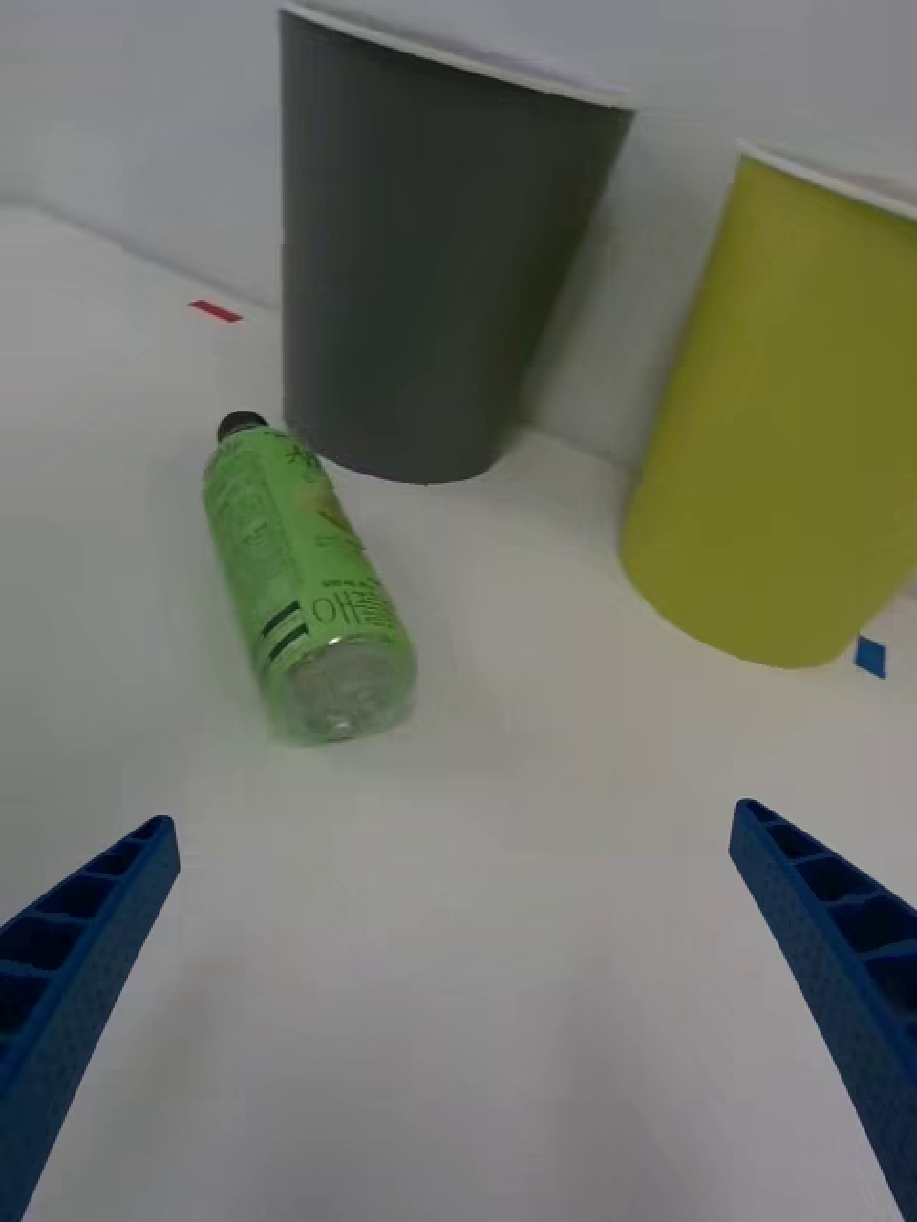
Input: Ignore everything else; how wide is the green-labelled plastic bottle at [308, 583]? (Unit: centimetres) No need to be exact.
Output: 6 centimetres
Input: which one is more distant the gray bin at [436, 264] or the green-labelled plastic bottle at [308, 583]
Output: the gray bin
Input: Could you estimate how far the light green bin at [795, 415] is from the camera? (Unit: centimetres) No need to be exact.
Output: 34 centimetres
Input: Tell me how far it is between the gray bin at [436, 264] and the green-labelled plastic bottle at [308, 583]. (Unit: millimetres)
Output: 204 millimetres
